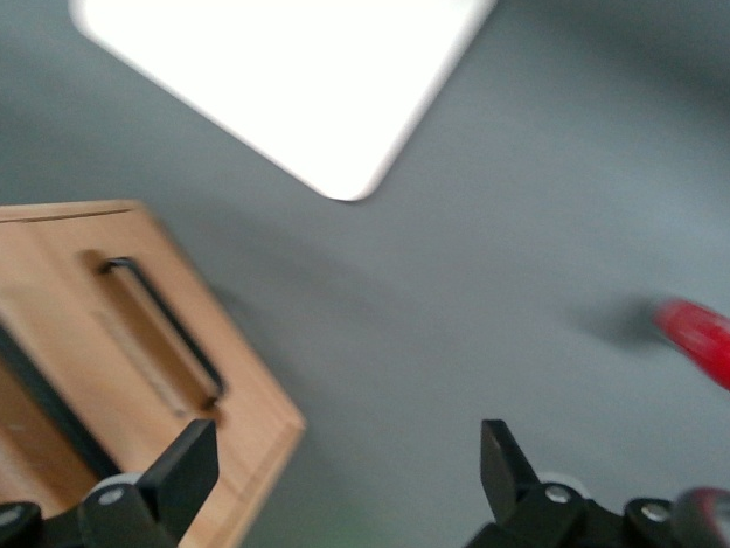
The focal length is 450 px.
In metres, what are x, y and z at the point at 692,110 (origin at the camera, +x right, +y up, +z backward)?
(0.316, 0.158, -0.426)

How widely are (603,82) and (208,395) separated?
49.0 centimetres

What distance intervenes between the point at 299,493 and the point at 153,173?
0.44 m

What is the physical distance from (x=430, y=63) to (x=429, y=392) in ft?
1.19

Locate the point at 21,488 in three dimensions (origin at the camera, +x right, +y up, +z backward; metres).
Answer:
(-0.202, -0.126, -0.266)

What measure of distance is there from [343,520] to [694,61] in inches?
25.55

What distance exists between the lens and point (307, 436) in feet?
1.87

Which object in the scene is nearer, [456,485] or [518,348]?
[518,348]

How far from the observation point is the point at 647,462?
0.51 metres

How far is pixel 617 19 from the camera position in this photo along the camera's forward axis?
1.378 ft

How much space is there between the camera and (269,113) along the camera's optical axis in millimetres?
489

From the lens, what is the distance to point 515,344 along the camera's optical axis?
19.76 inches

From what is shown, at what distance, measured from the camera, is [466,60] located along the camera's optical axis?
0.45m

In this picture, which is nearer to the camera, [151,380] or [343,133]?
[151,380]

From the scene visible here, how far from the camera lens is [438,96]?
0.46 metres

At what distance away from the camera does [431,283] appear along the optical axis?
1.650 ft

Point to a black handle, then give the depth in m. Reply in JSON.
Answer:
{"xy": [179, 324], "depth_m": 0.442}
